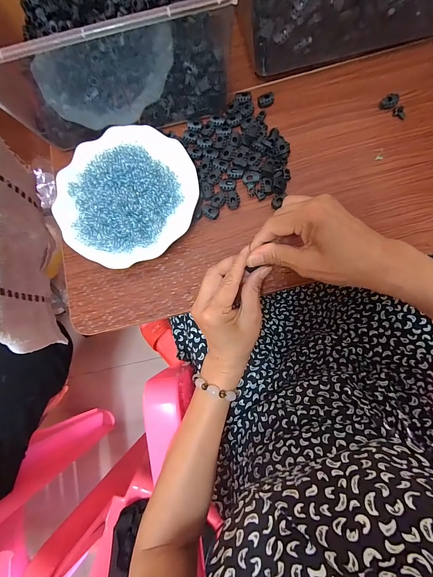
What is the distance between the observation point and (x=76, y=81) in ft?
1.227

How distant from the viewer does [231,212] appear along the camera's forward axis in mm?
356

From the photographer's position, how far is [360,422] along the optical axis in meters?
0.327

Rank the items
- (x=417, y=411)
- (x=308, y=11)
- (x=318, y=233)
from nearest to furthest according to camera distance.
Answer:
(x=318, y=233) → (x=308, y=11) → (x=417, y=411)

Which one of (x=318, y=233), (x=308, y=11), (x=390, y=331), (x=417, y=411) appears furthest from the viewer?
(x=390, y=331)

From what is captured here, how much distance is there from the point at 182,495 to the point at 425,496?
0.715 ft

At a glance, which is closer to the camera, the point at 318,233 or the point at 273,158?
the point at 318,233

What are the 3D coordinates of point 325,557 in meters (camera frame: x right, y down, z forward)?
(0.073, 0.179, 0.180)

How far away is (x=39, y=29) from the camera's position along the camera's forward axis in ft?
1.244

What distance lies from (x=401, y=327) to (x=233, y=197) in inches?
12.58

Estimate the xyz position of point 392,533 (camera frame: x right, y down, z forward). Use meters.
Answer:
(0.116, 0.161, 0.178)

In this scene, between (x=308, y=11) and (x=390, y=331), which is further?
(x=390, y=331)

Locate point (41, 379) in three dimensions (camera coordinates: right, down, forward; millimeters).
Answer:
(-336, 174, 517)

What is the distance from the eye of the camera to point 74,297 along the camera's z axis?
0.354 metres

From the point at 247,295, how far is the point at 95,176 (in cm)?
24.4

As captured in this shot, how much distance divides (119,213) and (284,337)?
0.351 m

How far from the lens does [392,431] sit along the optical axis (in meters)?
0.303

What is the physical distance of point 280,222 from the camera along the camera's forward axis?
0.250 meters

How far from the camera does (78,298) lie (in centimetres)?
35.3

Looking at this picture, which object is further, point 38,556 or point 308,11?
point 38,556

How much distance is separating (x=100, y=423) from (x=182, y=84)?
82.4 cm

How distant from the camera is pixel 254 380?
41.6 centimetres

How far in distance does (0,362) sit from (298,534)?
1.761ft
